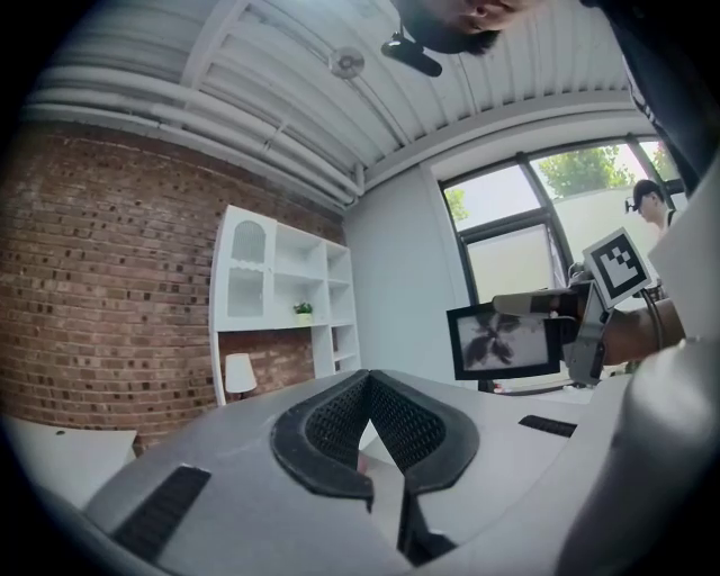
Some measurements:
The spot at pixel (405, 343) sits 1.44 meters from the camera.
Looking through the camera, the spot at pixel (329, 190) is about 1.52 meters away.
Between the spot at pixel (424, 396) and the spot at pixel (486, 237), the lens is nearest to the spot at pixel (424, 396).
Measured point to point, the spot at pixel (424, 396) and the spot at pixel (486, 237) are 1.89 meters apart.
